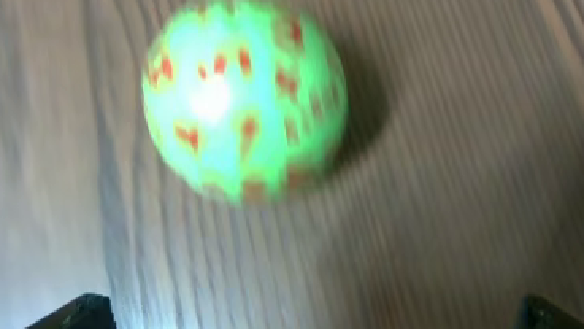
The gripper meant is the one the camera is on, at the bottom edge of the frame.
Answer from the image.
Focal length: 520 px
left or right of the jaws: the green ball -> left
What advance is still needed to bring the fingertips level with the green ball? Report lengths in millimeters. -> 65
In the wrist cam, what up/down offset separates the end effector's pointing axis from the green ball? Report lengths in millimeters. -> up: 26
